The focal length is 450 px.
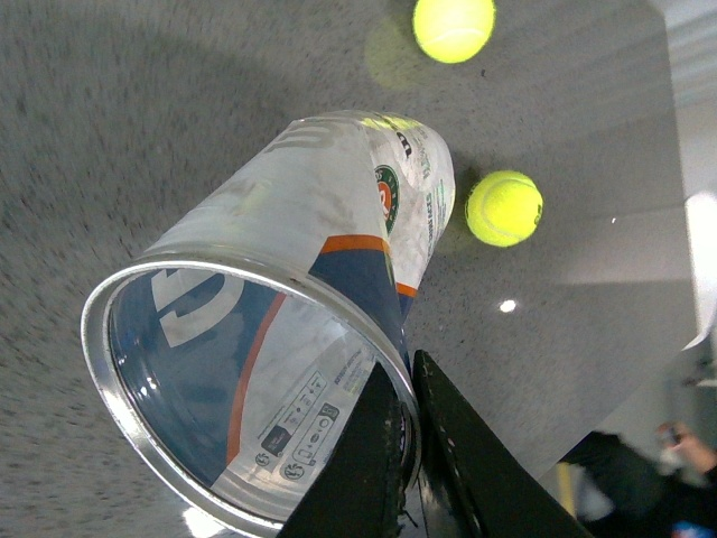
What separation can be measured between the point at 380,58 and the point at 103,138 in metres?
0.226

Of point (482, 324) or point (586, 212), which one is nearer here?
point (482, 324)

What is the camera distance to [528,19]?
20.58 inches

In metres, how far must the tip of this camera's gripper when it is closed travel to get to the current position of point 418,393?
0.017

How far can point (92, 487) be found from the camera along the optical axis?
0.214 meters

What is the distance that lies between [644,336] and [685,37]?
0.620 m

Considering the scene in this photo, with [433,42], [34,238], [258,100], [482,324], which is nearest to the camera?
[34,238]

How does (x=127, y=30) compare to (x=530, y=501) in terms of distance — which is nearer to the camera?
(x=530, y=501)

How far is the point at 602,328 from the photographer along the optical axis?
0.627 metres

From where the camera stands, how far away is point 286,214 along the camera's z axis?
0.097 meters

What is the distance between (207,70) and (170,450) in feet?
0.747

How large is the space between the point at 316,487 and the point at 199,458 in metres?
0.070

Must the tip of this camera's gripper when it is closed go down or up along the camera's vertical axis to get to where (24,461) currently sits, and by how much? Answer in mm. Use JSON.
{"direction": "down", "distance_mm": 62}

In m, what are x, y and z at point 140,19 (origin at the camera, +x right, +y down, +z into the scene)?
(-0.119, -0.140, 0.242)

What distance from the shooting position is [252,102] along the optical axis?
284mm

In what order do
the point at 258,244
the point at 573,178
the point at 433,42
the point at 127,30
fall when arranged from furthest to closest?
1. the point at 573,178
2. the point at 433,42
3. the point at 127,30
4. the point at 258,244

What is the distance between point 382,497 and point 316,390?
7.8 centimetres

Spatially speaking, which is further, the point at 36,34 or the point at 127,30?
the point at 127,30

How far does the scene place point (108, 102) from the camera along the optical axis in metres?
0.228

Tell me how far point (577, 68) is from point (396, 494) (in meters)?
0.701

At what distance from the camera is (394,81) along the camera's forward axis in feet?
1.215

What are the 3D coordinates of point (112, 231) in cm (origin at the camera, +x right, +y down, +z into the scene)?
(-12.5, -2.3, 22.6)

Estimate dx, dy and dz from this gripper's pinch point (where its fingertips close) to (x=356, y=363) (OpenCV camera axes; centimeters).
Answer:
(-0.9, 0.6, 3.9)

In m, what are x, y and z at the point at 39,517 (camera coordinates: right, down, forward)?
(-0.144, 0.109, 0.200)

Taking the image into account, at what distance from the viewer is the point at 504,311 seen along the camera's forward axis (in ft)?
1.514

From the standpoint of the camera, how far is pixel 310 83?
0.315 metres

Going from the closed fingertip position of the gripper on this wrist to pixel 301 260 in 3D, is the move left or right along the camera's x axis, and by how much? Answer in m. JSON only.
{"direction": "left", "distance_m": 0.020}
